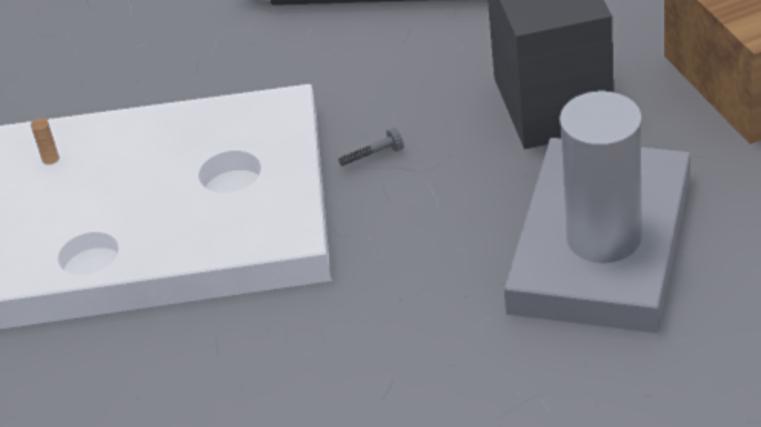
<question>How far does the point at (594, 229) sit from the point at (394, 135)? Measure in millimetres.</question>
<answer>86 millimetres.</answer>
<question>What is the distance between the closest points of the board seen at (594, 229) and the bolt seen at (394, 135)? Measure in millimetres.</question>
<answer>45 millimetres.</answer>
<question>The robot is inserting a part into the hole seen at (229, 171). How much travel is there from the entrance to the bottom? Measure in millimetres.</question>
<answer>8 millimetres.</answer>
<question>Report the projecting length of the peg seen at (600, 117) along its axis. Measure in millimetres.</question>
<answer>44 millimetres.</answer>
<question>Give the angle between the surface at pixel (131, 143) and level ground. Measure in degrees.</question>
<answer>0 deg.</answer>
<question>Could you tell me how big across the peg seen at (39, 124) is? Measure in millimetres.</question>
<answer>5 millimetres.</answer>
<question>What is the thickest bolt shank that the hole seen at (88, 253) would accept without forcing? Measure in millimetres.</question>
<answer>17 millimetres.</answer>
